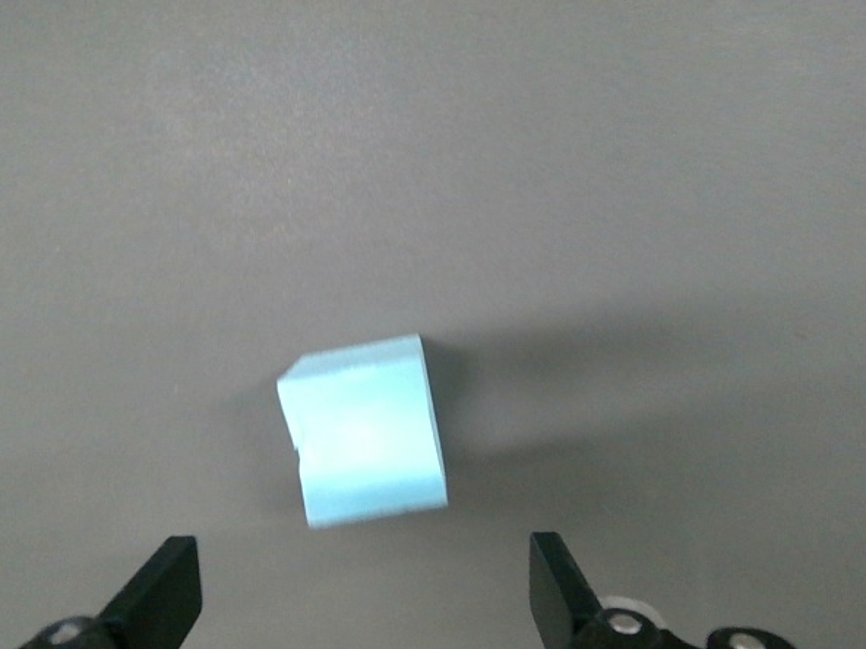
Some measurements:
| fingertip line-up move for the blue block located at (364, 431) | left by 0.4 centimetres, then up by 2.9 centimetres |
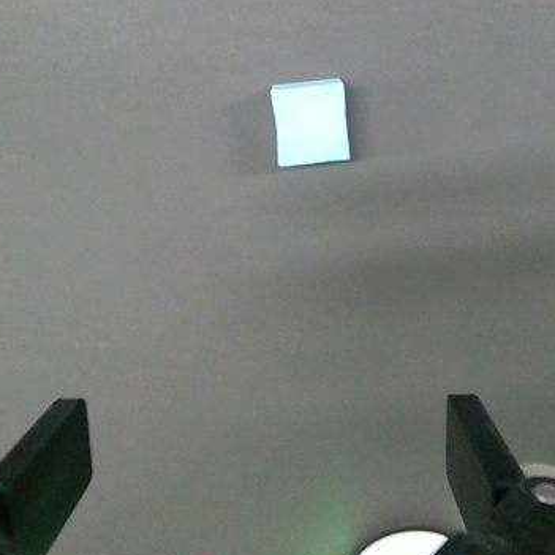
| fingertip line-up move for the light blue block located at (312, 124) | right by 1.3 centimetres, then up by 9.7 centimetres |
